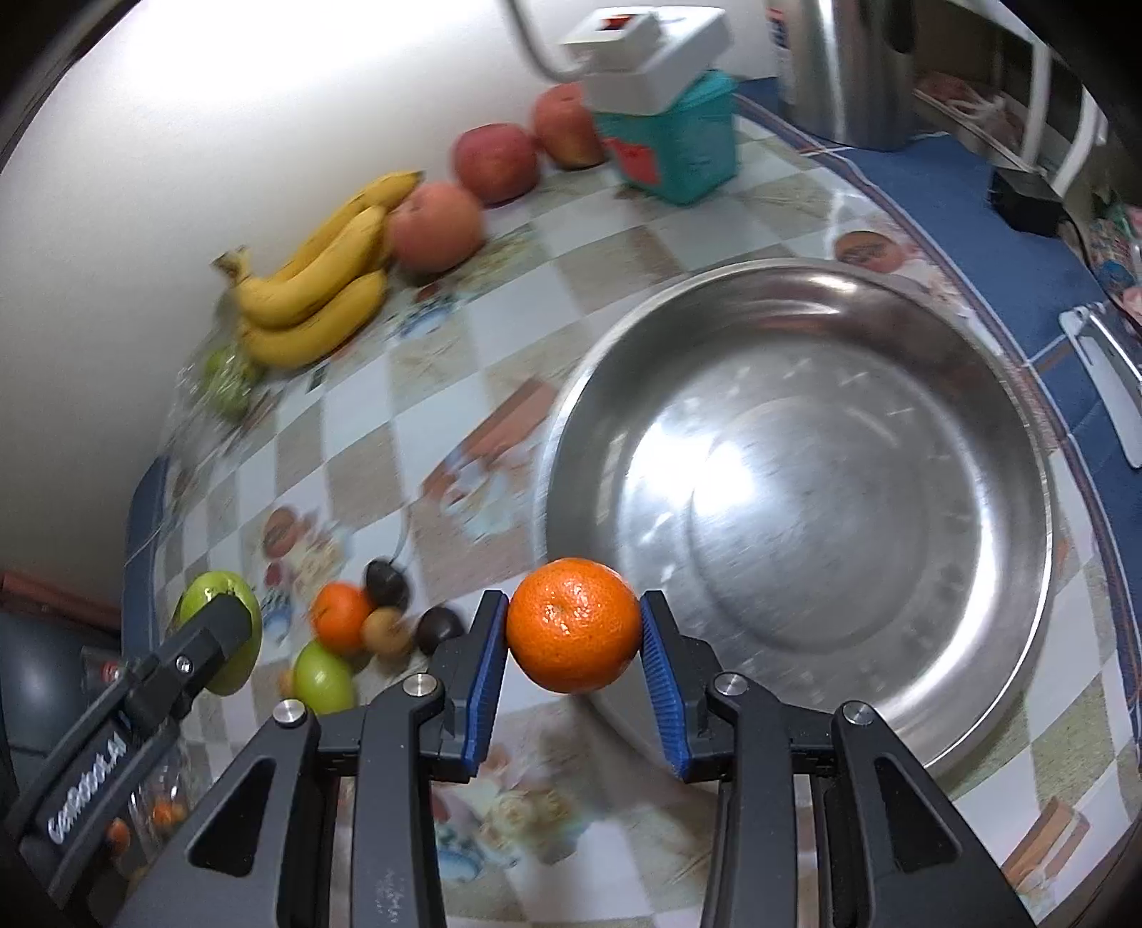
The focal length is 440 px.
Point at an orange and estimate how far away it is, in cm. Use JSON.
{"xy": [572, 613], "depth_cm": 10.3}
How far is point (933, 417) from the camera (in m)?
0.153
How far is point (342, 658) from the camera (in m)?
0.224
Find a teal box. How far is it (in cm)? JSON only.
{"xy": [679, 153], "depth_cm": 20.2}
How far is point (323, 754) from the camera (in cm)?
6.0
